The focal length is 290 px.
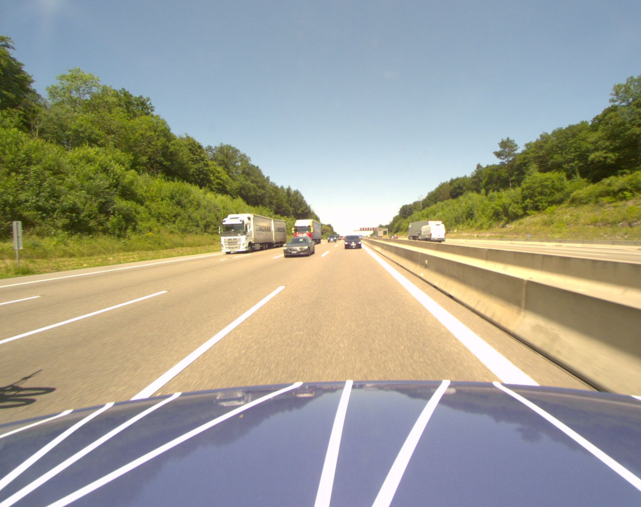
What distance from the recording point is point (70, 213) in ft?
80.1

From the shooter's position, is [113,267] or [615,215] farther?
[615,215]

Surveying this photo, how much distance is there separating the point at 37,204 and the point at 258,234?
54.6 ft

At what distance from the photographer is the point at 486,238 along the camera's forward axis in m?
50.9

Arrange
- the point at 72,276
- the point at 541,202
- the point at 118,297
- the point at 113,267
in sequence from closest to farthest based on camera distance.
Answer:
1. the point at 118,297
2. the point at 72,276
3. the point at 113,267
4. the point at 541,202

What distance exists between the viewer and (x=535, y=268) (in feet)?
22.8

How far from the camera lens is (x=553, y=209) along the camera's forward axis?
44.8 metres

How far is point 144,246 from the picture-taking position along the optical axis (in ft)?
95.5

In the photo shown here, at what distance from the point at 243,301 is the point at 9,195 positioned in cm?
2329

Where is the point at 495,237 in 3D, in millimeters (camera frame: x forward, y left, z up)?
(53586, -35148, 3220)

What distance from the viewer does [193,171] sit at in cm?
6840

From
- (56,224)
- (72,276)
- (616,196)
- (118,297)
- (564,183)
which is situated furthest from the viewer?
(564,183)

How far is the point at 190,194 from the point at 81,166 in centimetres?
1777

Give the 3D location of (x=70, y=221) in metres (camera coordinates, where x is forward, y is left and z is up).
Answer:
(24.24, 18.99, 2.54)

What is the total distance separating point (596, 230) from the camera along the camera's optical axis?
32423 millimetres

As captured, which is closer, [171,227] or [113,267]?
[113,267]

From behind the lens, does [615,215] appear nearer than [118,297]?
No

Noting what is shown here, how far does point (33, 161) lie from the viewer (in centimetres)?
2454

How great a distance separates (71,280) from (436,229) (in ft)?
106

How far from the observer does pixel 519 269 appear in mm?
7667

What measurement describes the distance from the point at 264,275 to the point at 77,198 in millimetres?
23085

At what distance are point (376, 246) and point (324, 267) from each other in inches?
492

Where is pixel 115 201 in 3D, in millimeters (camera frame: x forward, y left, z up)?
(30890, 20201, 5287)
